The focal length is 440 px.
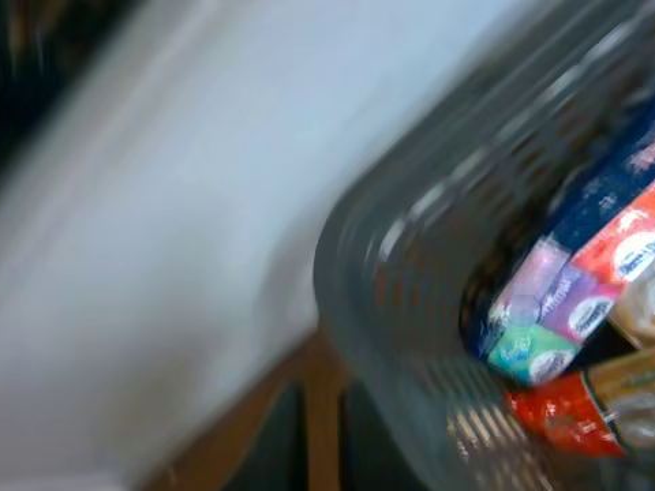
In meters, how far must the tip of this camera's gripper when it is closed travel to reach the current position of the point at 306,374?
0.520

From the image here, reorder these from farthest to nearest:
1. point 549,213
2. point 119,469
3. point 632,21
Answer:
1. point 119,469
2. point 549,213
3. point 632,21

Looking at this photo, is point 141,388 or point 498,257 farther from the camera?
point 141,388

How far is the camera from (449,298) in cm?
35.9

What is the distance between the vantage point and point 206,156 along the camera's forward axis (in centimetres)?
35.3

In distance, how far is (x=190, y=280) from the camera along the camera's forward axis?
45.6cm

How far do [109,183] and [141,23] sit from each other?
0.118 meters

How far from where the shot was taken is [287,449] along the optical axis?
6.6 cm

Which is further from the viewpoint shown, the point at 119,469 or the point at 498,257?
the point at 119,469

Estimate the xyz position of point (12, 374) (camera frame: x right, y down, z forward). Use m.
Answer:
(-0.314, 0.129, 0.447)

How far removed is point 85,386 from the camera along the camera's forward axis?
51.0cm

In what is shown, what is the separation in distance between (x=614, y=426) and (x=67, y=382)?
0.523m

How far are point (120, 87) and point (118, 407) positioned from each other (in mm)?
431

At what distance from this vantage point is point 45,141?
0.312 m

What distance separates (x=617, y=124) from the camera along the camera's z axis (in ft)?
0.960

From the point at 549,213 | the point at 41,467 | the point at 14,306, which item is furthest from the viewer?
the point at 41,467

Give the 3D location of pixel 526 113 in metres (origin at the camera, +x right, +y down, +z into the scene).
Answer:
(0.130, -0.086, 0.286)

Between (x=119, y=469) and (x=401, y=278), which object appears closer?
(x=401, y=278)

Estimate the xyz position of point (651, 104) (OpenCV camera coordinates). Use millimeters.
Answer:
(208, -91, 276)

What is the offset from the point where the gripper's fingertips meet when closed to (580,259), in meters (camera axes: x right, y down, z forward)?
(0.170, -0.024, 0.199)

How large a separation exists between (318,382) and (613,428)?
0.352m

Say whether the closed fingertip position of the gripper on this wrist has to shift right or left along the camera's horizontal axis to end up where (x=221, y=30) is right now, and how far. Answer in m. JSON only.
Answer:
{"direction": "left", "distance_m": 0.071}

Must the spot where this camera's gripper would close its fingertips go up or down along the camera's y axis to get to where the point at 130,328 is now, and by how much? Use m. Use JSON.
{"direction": "down", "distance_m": 0.053}

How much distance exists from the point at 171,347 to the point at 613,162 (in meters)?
0.475

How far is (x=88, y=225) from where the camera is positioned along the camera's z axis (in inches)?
14.04

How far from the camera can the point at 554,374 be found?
332 mm

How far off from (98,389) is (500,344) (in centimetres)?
45.2
